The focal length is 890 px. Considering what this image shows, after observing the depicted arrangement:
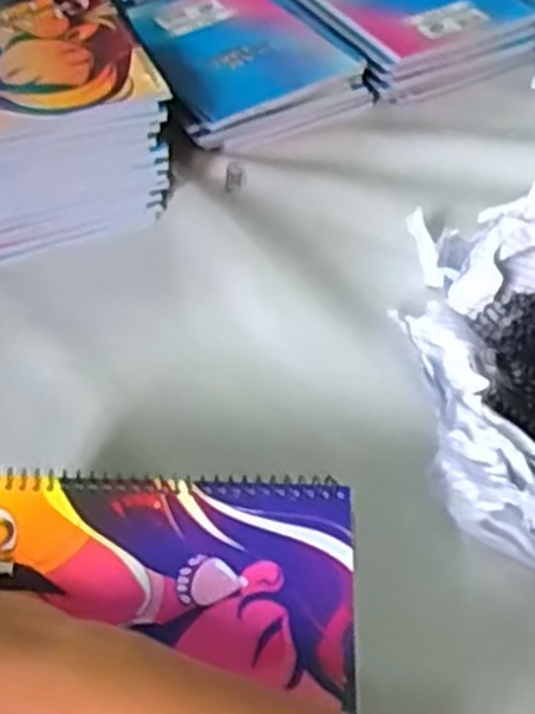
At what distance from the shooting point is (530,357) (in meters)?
0.53

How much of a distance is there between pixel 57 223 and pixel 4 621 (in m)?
0.41

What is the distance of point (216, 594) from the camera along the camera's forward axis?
363 millimetres

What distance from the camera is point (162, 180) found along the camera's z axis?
26.55 inches

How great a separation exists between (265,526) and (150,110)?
35.2cm

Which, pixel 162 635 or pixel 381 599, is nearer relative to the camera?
pixel 162 635

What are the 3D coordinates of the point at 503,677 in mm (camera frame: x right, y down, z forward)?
(115, 156, 458)

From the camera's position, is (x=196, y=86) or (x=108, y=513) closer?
(x=108, y=513)

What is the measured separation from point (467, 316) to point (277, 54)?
327mm

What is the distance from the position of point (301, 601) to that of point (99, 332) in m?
0.31

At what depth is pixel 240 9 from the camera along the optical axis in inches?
32.03

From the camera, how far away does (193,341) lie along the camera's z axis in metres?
0.61

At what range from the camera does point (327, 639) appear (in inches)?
13.80

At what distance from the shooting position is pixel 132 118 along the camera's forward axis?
2.016ft

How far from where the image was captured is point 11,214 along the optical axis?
64.6 centimetres

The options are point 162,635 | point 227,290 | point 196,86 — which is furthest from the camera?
point 196,86

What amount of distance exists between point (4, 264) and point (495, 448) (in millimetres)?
398

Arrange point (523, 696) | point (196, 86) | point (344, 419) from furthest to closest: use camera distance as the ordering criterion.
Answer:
1. point (196, 86)
2. point (344, 419)
3. point (523, 696)

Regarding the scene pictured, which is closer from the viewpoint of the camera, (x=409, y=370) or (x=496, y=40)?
(x=409, y=370)

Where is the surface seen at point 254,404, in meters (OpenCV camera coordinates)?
(-0.009, 0.030, 0.575)

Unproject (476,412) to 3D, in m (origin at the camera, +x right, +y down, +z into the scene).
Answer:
(0.114, 0.030, 0.501)

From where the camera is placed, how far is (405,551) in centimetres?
50.3

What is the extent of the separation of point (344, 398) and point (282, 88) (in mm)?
295
